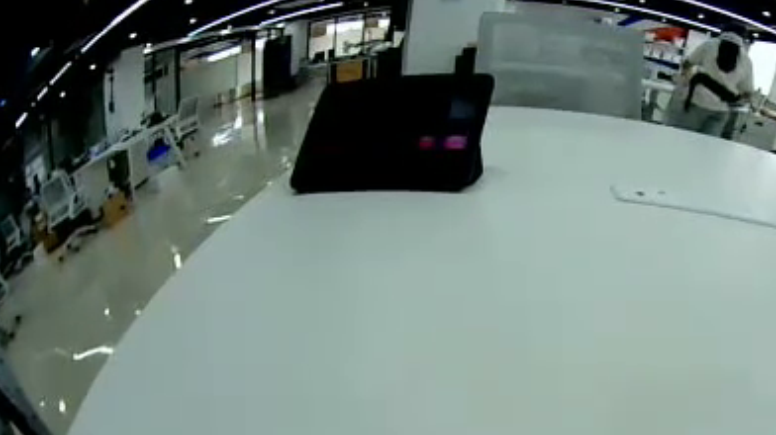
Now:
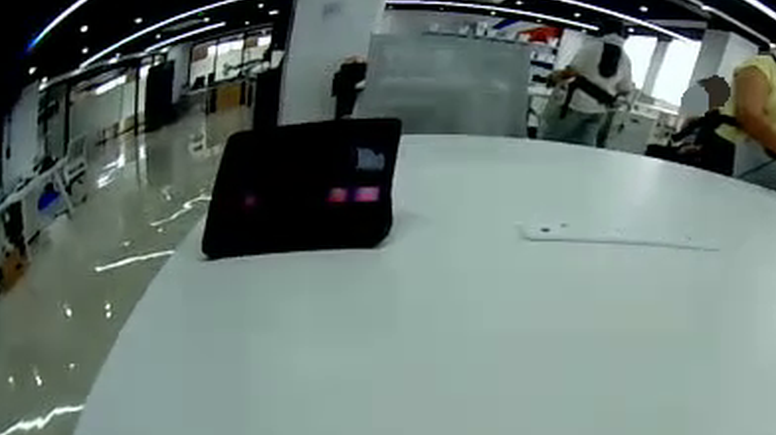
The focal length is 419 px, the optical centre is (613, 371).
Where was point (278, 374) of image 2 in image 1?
[328, 291]
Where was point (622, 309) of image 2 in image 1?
[708, 276]
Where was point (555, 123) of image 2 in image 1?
[678, 117]
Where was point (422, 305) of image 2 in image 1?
[492, 246]
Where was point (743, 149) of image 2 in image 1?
out of view
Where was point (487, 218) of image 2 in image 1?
[583, 181]
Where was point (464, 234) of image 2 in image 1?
[554, 191]
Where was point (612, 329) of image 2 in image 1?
[692, 292]
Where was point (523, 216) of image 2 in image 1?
[621, 183]
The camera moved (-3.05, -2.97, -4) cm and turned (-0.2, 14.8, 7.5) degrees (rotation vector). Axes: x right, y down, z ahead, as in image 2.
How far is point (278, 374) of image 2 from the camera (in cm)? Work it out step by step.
In image 1: (328, 291)
Lens distortion: too large to triangulate
Depth ≈ 22.6 cm
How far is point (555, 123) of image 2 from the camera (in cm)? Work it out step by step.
In image 1: (678, 117)
Lens distortion: too large to triangulate
Depth ≈ 249.7 cm
